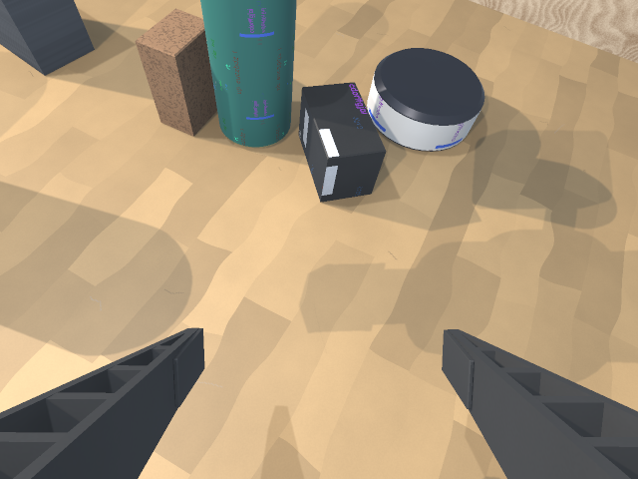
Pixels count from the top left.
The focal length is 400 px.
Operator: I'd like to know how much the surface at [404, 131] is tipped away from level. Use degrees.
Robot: 90°
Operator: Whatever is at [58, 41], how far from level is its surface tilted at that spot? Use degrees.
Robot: 90°
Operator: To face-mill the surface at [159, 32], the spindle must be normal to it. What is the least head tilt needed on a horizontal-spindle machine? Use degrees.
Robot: 90°
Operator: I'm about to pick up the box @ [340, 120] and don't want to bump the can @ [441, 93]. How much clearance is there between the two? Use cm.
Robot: 2.2 centimeters
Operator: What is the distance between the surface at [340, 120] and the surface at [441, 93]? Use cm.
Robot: 9.0 centimeters
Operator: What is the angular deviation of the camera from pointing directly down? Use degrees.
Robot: 31°
